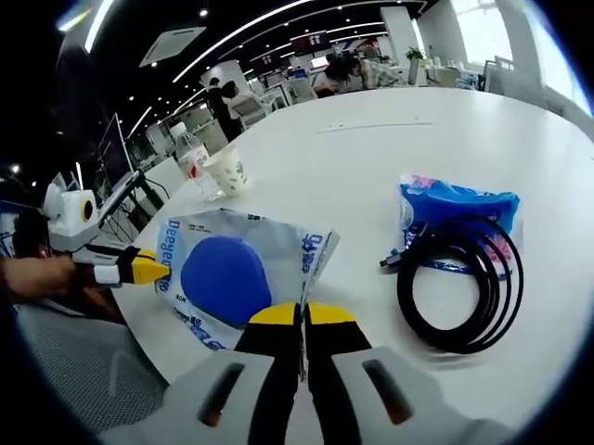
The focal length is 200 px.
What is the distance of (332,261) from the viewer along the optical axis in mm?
185

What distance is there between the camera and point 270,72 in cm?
292.2

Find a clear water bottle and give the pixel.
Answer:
(193, 159)

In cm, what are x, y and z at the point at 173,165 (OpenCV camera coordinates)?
(-135.8, -56.3, 171.2)

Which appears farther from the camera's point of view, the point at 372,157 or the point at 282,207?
the point at 372,157

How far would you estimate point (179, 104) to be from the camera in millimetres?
4250

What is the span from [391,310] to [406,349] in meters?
0.036

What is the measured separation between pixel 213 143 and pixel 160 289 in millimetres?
4839

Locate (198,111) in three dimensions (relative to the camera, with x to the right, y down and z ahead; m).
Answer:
(-2.882, -2.999, 4.361)

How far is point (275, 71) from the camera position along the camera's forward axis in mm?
2902

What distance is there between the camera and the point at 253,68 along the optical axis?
9.182 ft

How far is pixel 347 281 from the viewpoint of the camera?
0.538 ft

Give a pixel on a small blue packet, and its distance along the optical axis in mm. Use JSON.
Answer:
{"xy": [455, 205], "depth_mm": 137}

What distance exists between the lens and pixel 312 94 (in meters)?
2.128

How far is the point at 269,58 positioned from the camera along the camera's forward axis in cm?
260.9

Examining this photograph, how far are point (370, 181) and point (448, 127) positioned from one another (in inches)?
11.07

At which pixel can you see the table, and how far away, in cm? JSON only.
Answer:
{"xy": [371, 158], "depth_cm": 30.2}

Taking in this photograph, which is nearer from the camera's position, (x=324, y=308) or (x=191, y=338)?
(x=324, y=308)

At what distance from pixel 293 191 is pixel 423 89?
882mm
